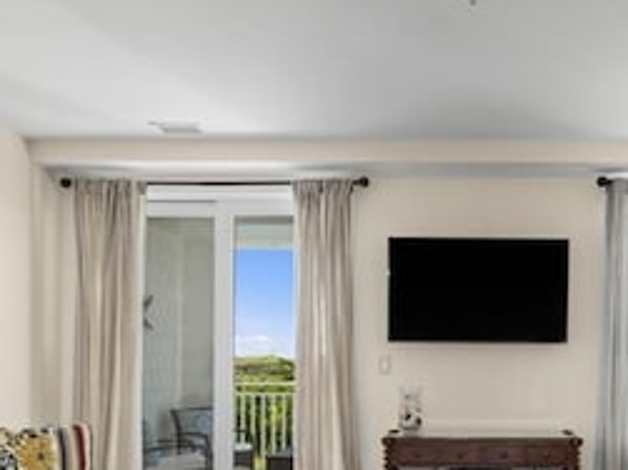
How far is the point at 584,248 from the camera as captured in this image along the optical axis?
475cm

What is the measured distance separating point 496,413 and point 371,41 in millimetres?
2564

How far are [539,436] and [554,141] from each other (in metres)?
1.75

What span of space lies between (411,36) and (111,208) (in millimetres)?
2740

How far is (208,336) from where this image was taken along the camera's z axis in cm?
533

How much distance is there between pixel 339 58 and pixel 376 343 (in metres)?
2.08

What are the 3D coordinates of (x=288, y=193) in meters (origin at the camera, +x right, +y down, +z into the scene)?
(-0.13, -0.25, 5.29)

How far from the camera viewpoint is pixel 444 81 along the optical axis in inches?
143

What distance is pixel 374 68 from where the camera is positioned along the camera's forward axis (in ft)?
11.6

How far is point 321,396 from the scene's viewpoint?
481 centimetres

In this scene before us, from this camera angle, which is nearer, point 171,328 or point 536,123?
point 536,123

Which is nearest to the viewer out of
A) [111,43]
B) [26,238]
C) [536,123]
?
[111,43]

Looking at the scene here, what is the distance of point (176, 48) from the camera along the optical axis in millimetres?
3485

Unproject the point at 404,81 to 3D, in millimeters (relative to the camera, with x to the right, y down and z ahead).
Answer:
(436, -696, 3664)

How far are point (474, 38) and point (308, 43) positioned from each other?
674mm

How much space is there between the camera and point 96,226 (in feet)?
17.3

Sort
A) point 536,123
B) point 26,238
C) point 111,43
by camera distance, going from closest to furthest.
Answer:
point 111,43 < point 536,123 < point 26,238

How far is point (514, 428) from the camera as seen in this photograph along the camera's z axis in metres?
4.59

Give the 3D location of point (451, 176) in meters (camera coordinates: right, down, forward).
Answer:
(0.90, -0.37, 4.95)

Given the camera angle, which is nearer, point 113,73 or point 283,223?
point 113,73

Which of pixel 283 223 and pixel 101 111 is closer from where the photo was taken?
pixel 101 111

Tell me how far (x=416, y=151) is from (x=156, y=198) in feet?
6.05

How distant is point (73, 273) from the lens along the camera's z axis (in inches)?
210
